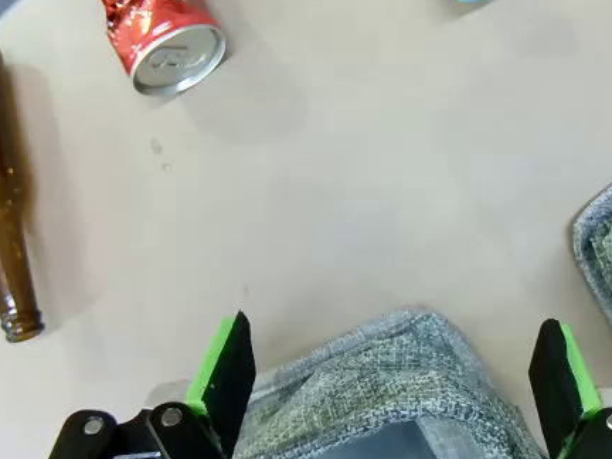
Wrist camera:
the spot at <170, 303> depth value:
0.267 meters
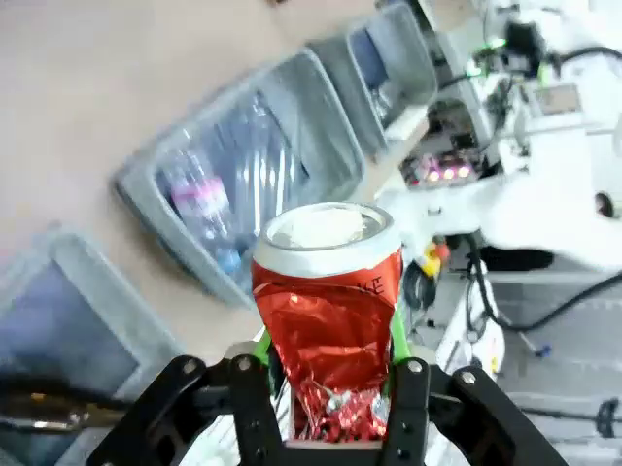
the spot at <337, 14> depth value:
0.614 meters
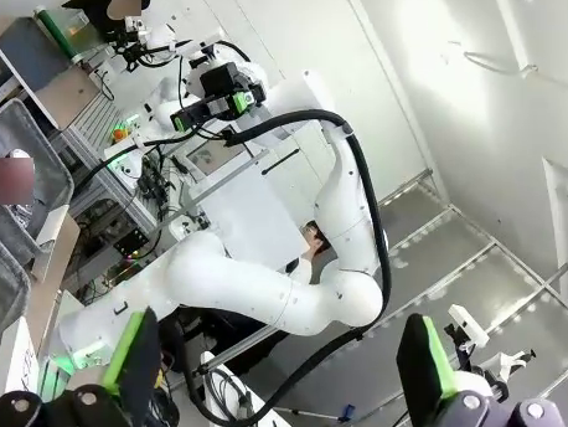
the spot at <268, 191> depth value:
2.008 meters
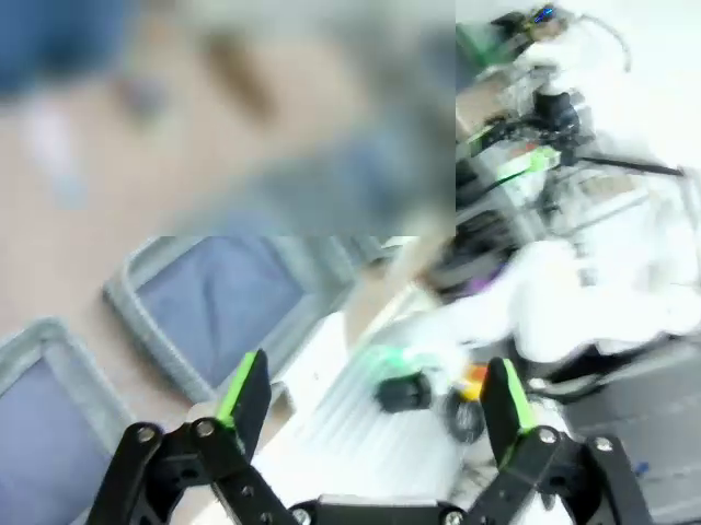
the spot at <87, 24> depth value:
0.485 meters
